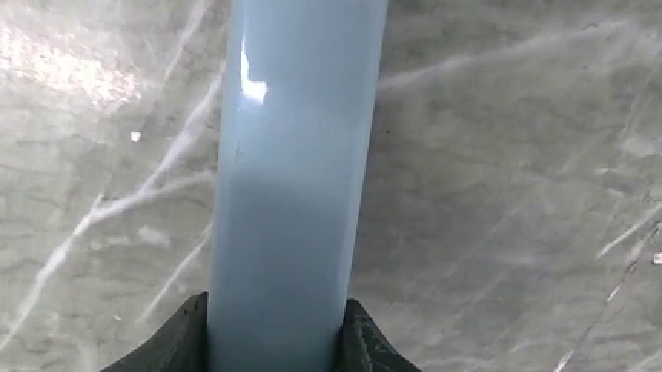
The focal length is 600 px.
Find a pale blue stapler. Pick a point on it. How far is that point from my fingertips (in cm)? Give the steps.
Where the fingertips would meet: pixel (279, 309), depth ≈ 14.9 cm
Pale blue stapler: pixel (298, 96), depth ≈ 11.2 cm
Ahead = object depth − fingertip depth = 11.2 − 14.9 = -3.7 cm
Right of the fingertips ≈ 0.5 cm
Down from the fingertips ≈ -4.4 cm
Total distance = √(ahead² + right² + down²) = √((-3.7)² + 0.5² + (-4.4)²) = 5.8 cm
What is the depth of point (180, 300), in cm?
17.9
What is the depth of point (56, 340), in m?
0.182
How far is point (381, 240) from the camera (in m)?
0.176
